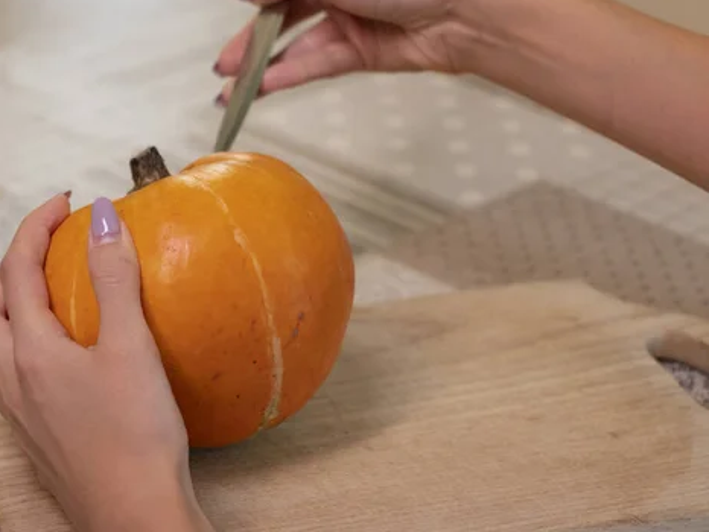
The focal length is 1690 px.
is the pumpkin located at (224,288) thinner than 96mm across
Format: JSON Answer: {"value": false}
